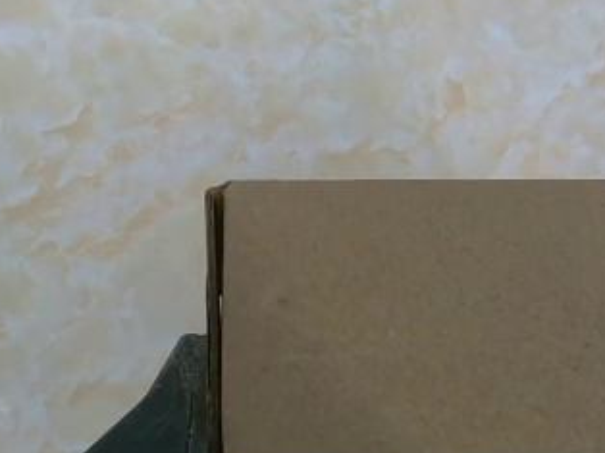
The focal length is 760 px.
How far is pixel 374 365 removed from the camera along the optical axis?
9.4 cm

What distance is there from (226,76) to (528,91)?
184 mm

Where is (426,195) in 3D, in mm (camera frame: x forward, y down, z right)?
(115, -4, 18)

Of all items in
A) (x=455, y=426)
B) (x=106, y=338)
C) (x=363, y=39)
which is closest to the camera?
(x=455, y=426)

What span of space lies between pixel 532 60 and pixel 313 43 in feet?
0.457

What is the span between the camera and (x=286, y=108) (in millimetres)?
406

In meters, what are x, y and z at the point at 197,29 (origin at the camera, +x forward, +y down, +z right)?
(0.398, -0.104, -0.056)

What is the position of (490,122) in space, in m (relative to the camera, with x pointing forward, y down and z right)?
(0.448, -0.059, 0.107)

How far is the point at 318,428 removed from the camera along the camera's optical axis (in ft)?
0.288

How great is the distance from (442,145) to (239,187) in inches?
13.09

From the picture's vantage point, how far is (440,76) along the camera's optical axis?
44.4 cm

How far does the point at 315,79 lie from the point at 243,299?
327 mm

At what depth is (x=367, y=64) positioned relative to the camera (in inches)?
16.88

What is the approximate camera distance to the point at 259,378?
92mm

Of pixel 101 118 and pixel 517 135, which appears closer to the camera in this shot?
pixel 101 118

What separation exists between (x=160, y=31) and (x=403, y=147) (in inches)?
5.73

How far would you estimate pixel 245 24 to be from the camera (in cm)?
40.9

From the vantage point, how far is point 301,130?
407mm

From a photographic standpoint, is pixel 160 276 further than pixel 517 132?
No

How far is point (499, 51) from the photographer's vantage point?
0.461m

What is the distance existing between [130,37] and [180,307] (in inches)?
5.57

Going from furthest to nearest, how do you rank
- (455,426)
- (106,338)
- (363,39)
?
(363,39)
(106,338)
(455,426)

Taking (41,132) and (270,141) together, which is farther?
(270,141)
